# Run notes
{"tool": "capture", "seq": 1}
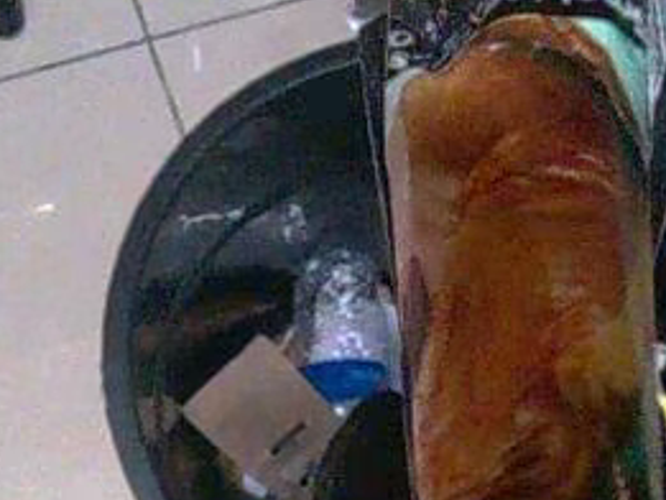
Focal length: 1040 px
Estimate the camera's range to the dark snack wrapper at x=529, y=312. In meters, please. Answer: Around 0.060 m.
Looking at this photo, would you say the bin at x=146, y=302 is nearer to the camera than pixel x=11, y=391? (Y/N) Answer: Y.
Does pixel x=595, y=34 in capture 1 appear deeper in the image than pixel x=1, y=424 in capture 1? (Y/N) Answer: N.
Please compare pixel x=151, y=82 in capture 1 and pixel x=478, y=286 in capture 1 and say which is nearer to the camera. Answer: Pixel x=478, y=286 in capture 1 is nearer.
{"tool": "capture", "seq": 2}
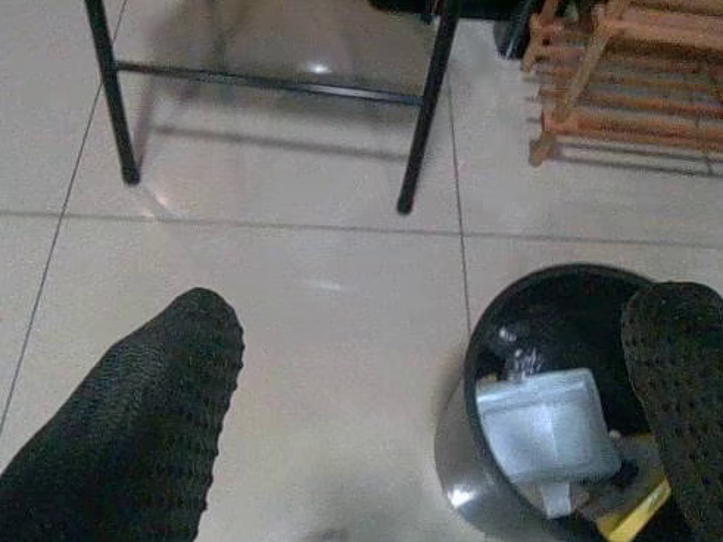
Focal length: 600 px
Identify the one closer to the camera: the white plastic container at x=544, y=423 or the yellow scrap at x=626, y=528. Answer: Going with the yellow scrap.
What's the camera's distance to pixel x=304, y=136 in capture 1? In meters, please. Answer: 0.445 m, roughly.
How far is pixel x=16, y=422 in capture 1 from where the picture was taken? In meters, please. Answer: I'd estimate 0.612 m.
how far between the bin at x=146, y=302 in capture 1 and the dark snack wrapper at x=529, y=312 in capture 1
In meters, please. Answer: Approximately 0.344 m.
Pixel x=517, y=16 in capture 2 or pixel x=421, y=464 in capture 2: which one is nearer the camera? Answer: Pixel x=421, y=464 in capture 2, I think.
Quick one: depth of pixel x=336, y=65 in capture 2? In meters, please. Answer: Approximately 0.979 m.
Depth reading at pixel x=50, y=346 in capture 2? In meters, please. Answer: Its depth is about 0.746 m.
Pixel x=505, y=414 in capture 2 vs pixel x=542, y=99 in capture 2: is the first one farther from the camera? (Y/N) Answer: N.
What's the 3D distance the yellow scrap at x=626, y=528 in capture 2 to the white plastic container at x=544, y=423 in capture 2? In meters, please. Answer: It comes to 0.162 m.
